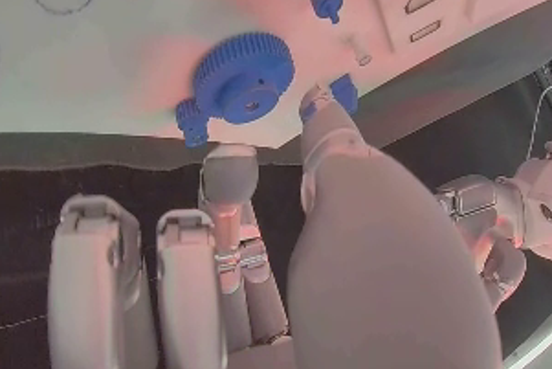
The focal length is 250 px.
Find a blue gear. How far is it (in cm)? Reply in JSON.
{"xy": [242, 78], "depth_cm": 12.3}
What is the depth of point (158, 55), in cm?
10.2
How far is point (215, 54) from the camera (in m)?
0.114
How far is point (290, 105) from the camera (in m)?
0.214
